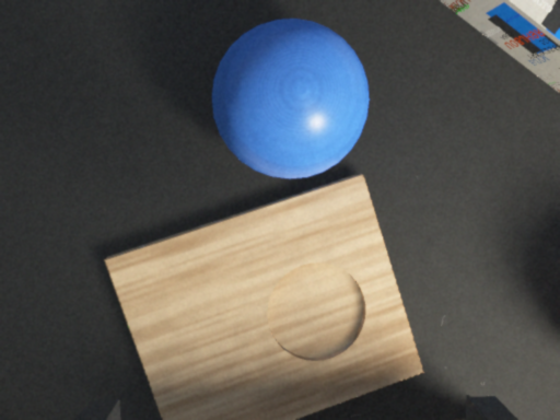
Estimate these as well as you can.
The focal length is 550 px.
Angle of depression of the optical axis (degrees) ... 83
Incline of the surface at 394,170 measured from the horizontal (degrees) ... 0
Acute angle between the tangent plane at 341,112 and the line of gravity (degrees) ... 56
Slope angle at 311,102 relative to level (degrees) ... 10
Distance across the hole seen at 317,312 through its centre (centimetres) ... 4
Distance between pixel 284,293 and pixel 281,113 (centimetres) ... 9
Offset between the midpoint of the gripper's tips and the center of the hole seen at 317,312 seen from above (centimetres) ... 2
